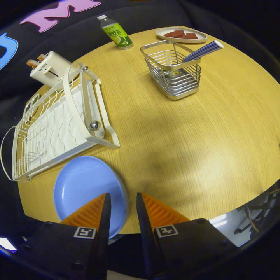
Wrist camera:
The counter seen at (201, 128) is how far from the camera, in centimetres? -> 20.3 cm
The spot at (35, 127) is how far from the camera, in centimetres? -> 38.7 cm
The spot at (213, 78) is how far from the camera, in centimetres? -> 22.1 cm
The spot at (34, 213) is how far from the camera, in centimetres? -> 28.9 cm
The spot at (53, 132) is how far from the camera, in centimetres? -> 32.3 cm
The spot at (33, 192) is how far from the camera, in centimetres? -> 31.1 cm
